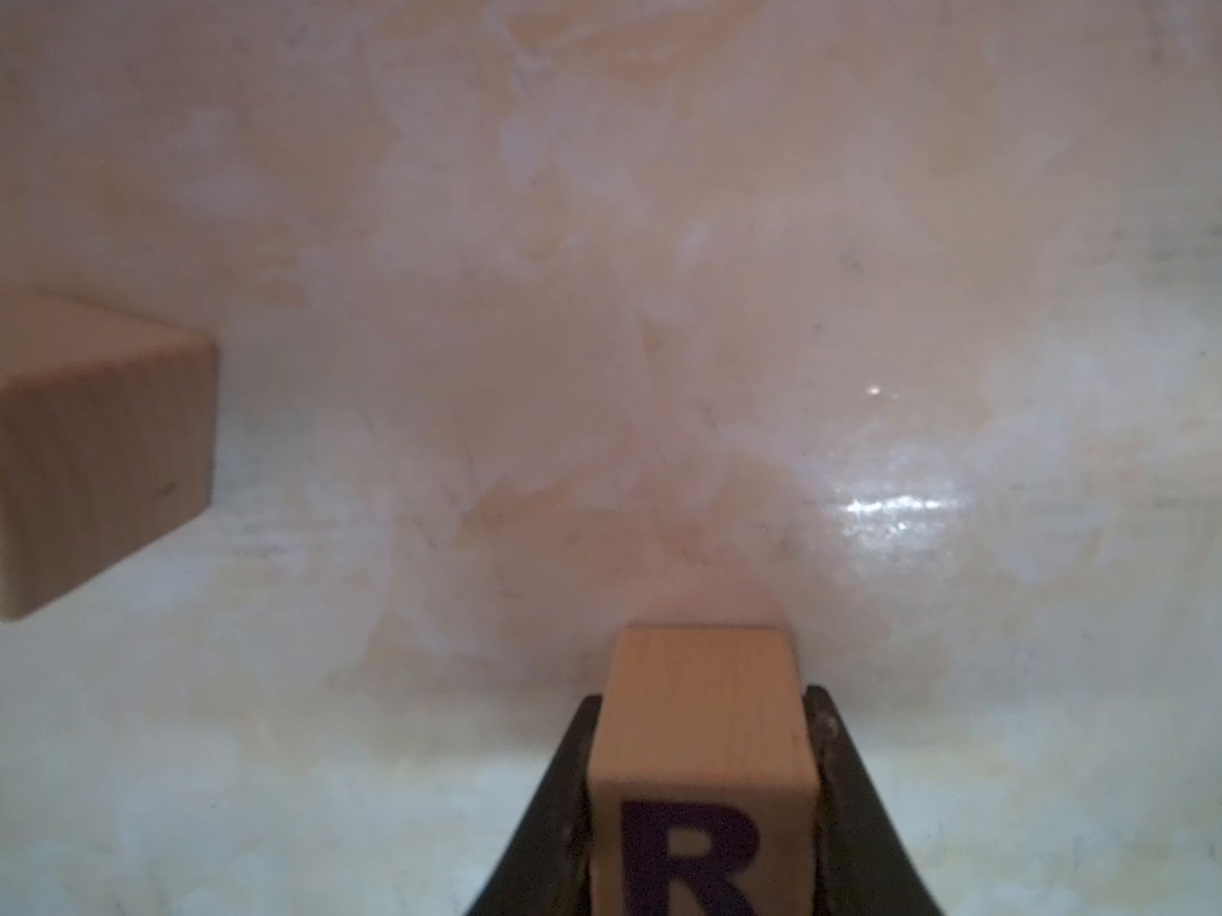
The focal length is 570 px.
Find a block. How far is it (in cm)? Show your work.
Position in the image: (705, 783)
Edge pixels: (588, 771), (816, 771)
Size in the image = 816 − 588 = 228 px
Real size ≈ 2.9 cm
Depth = focal length × real size ÷ size in the image = 570 × 2.9 ÷ 228 = 7.2 cm
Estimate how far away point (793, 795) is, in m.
0.07
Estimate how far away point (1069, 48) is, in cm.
7.7
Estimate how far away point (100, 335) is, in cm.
7.7
